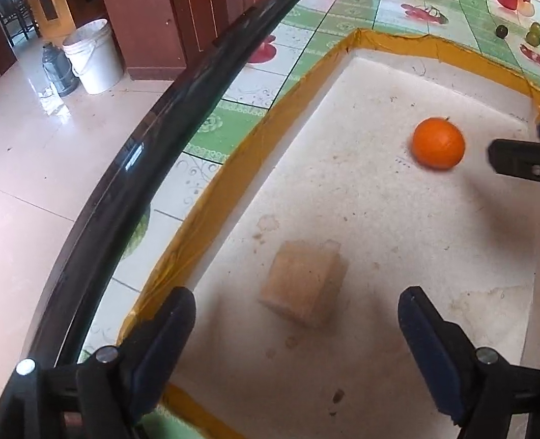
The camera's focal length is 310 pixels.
Question: Guess how far pixel (475, 308) is from the lens. Report lengths in cm. Return JSON.
Answer: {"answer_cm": 13.7}

Question: Guess how far pixel (285, 271) is from the lens. Report lengths in cm. Return JSON.
Answer: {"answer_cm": 12.8}

Question: Guess how far pixel (188, 143) is from the lens. Report lengths in cm. Return JSON.
Answer: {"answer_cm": 20.8}

Question: Guess how far pixel (73, 195) is from the lens. Report lengths in cm. Return JSON.
Answer: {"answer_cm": 116.3}

Question: Guess how far pixel (181, 12) is from the lens. Report lengths in cm. Return JSON.
Answer: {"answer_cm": 114.4}

Question: Guess how far pixel (142, 9) is from the lens. Report lengths in cm. Return JSON.
Answer: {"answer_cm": 112.5}

Question: Distance of pixel (335, 354) from camera < 30 centimeters? Return JSON.
Answer: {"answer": true}

